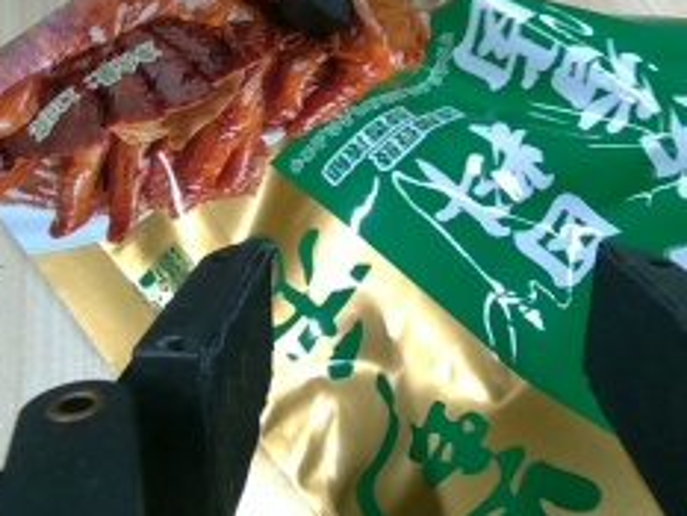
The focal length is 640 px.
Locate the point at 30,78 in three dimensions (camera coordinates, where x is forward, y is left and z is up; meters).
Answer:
(0.184, 0.089, 0.052)

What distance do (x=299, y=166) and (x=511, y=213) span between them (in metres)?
0.051

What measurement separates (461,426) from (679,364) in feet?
0.191

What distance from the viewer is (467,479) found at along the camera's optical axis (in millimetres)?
122

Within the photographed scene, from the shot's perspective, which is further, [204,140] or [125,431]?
[204,140]

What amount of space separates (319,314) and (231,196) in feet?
0.132

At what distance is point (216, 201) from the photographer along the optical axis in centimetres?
15.8

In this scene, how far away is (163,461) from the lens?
0.230 ft

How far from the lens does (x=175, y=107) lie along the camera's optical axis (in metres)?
0.171

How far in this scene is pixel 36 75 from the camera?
184mm

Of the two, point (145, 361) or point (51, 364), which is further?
point (51, 364)

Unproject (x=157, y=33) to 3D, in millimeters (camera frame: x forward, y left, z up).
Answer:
(185, 53, 65)

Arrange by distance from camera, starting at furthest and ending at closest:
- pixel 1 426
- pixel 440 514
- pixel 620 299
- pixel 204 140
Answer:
pixel 204 140 → pixel 1 426 → pixel 440 514 → pixel 620 299

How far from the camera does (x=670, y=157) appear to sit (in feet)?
0.487

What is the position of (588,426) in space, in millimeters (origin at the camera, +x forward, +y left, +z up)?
(123, -48, -33)

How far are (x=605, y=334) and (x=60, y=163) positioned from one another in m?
0.143

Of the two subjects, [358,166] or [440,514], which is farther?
[358,166]

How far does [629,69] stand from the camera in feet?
0.513

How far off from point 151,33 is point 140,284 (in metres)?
0.077

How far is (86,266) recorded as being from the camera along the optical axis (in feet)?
0.532

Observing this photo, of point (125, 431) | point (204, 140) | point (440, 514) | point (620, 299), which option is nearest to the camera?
point (125, 431)

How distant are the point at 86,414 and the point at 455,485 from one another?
79mm

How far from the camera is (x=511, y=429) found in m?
0.124
